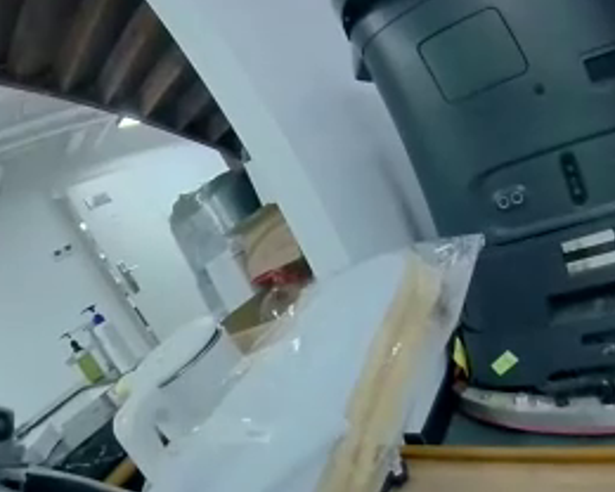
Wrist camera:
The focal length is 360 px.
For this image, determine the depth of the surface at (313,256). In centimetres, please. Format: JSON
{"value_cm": 77.6}
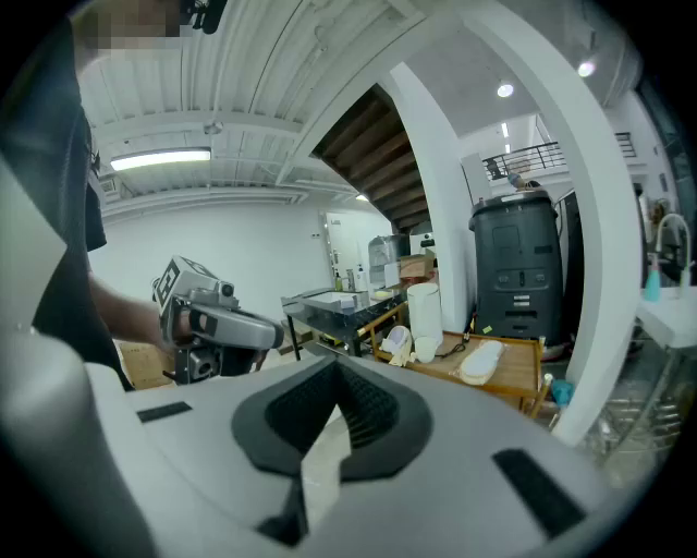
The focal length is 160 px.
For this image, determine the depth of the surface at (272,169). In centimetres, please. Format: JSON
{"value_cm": 235.9}
